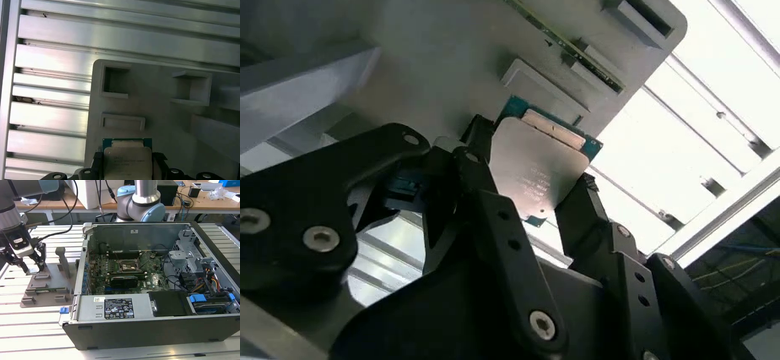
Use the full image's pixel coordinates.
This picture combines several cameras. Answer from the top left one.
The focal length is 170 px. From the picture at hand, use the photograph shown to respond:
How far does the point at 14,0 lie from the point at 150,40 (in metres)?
0.192

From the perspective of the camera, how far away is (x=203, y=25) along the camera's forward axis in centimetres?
23.3

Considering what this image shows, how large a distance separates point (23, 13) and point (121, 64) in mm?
160

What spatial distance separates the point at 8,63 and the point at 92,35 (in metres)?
0.122

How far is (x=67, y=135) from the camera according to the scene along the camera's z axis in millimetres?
229

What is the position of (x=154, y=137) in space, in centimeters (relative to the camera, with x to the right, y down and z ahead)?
(4.7, 6.5, 22.6)

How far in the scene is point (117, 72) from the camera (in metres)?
0.224

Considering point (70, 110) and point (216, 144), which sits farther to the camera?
point (70, 110)

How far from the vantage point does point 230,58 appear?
234 millimetres

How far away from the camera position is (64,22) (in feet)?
0.743

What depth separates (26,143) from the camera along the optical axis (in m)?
0.228

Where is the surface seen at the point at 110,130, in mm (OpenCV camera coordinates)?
(-13, 54, 222)

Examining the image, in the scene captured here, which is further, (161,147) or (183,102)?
(161,147)

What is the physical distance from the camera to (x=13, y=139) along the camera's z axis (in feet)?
0.742

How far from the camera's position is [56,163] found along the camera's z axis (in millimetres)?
230

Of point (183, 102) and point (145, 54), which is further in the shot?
point (145, 54)

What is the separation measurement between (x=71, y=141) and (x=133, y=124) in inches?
3.60
